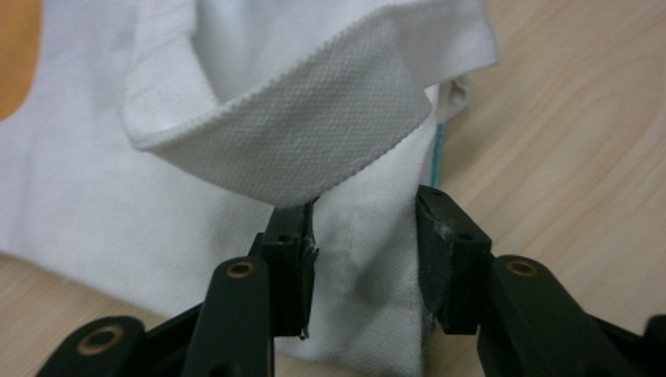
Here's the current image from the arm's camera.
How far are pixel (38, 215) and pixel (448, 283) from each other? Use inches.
They're about 7.5 inches apart.

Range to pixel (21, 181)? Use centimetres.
Estimated at 17.3 centimetres.

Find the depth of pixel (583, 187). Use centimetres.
11.6 centimetres.

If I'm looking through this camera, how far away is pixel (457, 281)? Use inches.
Close to 2.9 inches.

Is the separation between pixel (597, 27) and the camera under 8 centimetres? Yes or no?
No

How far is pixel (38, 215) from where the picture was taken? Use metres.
Close to 0.164 metres.

